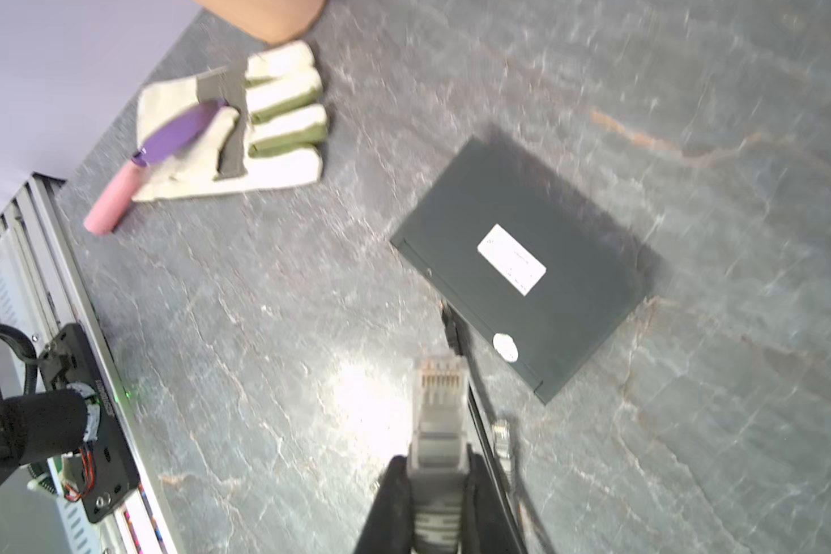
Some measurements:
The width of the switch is 16 cm.
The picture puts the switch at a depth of 26 cm.
